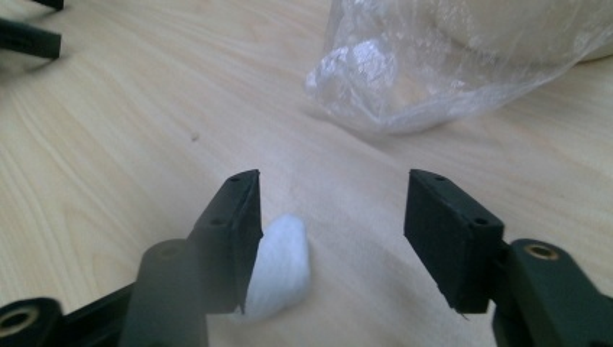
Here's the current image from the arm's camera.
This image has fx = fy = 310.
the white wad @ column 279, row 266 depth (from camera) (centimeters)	12.5
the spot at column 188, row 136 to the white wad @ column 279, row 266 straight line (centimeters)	11.1
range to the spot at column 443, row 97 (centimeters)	15.4
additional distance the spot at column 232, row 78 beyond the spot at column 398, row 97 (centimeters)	3.7
